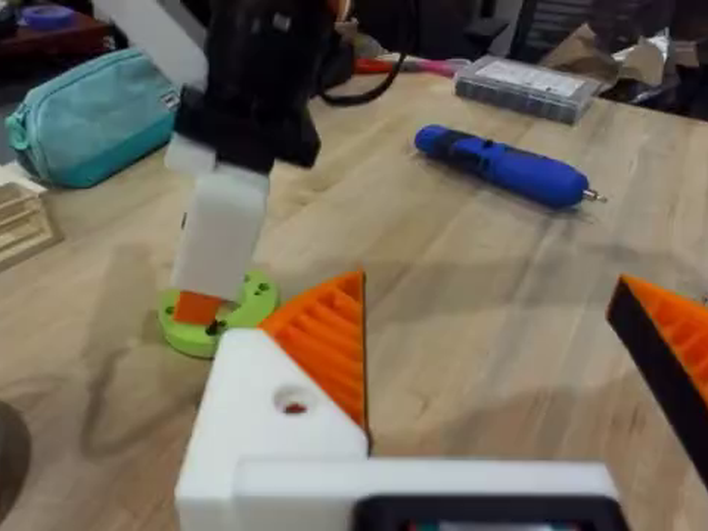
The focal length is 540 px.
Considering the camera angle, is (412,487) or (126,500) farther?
(126,500)

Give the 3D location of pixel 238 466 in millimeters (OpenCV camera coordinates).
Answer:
(-20, 34, 92)

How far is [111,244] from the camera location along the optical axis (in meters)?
0.482

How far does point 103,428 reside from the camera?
330 mm

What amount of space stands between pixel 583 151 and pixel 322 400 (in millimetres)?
687

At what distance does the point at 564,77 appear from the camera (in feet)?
2.662

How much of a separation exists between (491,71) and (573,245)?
0.412 metres

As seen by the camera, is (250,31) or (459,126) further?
(459,126)

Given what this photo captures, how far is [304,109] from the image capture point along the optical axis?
271 mm

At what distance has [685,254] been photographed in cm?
51.6

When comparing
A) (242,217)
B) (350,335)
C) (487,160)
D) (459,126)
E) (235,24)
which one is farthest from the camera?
(459,126)

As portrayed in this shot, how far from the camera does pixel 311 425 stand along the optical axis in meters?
0.103

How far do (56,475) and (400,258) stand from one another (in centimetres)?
30.5

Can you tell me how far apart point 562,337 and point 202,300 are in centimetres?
27.5

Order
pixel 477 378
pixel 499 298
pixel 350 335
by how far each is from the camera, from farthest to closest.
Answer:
pixel 499 298 > pixel 477 378 > pixel 350 335

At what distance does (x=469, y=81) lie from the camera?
0.805 metres

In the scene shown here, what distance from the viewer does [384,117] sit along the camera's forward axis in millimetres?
750

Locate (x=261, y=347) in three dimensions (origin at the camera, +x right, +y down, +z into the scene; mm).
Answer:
(-21, 19, 122)

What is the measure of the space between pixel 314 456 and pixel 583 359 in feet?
1.163

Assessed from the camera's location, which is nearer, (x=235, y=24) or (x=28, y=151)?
(x=235, y=24)

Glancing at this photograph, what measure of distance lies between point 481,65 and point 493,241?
44.0 cm

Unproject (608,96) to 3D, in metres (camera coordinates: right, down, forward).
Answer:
(0.476, -0.316, 0.999)

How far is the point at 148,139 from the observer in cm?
61.7
